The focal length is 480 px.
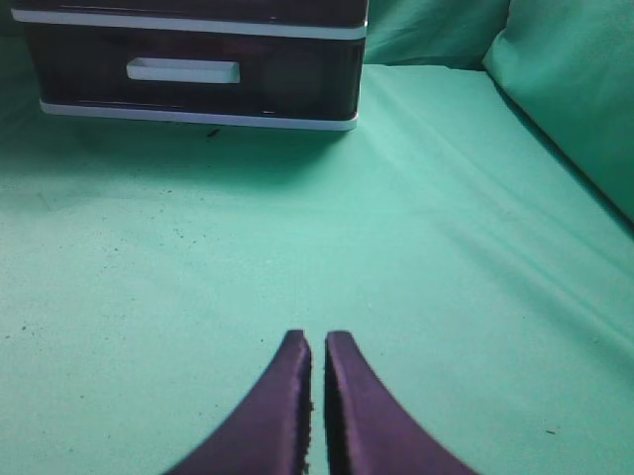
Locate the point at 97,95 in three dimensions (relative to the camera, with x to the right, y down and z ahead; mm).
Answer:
(-220, -124, 487)

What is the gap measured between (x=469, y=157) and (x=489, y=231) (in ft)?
0.368

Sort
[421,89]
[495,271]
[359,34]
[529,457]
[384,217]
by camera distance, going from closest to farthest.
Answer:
[529,457]
[495,271]
[384,217]
[359,34]
[421,89]

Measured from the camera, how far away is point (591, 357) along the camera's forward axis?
11.33 inches

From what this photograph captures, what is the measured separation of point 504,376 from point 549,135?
305mm

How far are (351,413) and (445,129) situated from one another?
18.37 inches

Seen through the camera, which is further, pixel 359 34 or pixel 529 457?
pixel 359 34

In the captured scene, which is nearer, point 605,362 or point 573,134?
point 605,362

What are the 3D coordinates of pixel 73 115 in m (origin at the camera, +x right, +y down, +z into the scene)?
(-0.249, -0.107, 0.498)

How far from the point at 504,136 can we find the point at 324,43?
209mm

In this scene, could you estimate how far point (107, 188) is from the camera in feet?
1.316

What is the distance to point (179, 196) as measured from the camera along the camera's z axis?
39.6 cm

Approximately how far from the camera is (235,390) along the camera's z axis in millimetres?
260

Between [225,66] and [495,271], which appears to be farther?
[225,66]

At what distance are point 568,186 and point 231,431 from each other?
1.413 feet

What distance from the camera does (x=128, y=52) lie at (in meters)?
0.456

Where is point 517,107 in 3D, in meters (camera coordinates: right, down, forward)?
(0.226, -0.129, 0.557)

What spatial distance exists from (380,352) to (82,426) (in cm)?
16.0

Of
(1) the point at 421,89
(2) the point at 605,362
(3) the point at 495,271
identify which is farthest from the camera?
(1) the point at 421,89

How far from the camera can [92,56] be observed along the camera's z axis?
18.21 inches

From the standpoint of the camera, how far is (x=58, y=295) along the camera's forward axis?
307 mm

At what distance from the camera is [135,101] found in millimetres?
487

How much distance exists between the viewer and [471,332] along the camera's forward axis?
0.299m
